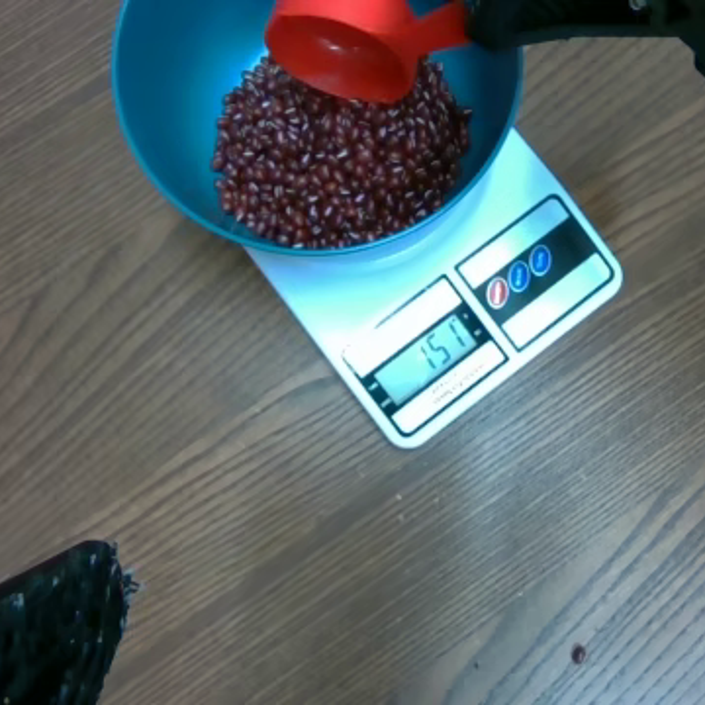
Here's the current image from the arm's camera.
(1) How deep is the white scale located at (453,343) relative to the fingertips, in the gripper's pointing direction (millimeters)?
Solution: 229 mm
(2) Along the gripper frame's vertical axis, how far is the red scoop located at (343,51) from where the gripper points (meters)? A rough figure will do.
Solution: Up by 0.07 m
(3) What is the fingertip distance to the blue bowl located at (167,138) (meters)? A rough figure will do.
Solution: 0.26 m
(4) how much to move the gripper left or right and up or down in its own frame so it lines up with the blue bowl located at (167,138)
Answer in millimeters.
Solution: Left by 119 mm / up by 35 mm
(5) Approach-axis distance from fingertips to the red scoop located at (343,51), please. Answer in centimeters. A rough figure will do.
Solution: 22 cm
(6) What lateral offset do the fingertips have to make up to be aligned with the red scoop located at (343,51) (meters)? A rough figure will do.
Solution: Left by 0.04 m
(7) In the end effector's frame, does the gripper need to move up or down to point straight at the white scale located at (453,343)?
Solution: Down
